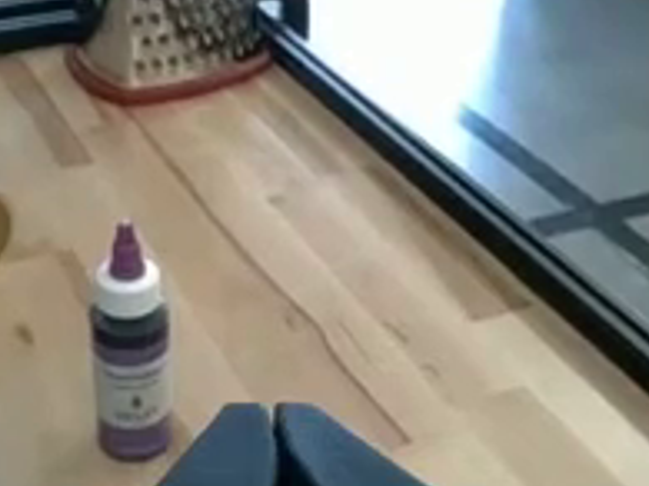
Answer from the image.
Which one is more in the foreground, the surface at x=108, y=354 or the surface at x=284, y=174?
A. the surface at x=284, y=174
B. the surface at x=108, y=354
B.
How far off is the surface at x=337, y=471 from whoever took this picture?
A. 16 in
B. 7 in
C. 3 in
C.
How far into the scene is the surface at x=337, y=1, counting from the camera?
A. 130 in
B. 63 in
A.
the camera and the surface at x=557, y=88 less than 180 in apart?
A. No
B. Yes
B.
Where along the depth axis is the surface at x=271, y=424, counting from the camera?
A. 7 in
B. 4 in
B.
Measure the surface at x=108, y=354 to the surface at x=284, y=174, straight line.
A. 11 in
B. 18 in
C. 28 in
A.
